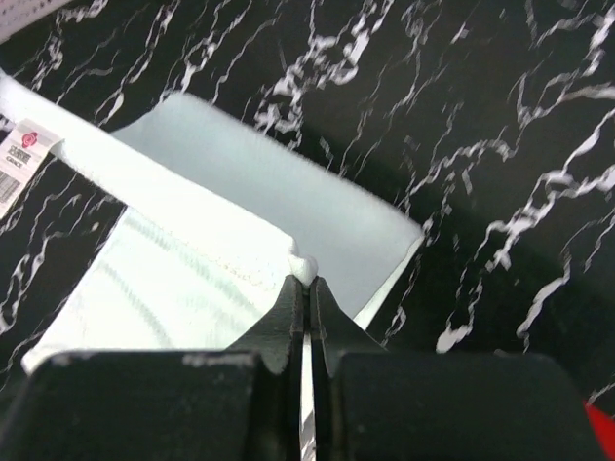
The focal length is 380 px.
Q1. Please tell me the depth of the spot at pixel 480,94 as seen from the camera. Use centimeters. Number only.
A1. 30

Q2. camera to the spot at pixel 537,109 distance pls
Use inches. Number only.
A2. 11

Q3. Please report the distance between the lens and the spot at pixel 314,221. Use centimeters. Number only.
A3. 30

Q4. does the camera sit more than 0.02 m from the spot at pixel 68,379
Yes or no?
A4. Yes

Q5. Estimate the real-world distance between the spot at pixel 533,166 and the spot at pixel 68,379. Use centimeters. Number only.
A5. 32

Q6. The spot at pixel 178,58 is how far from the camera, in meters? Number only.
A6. 0.37

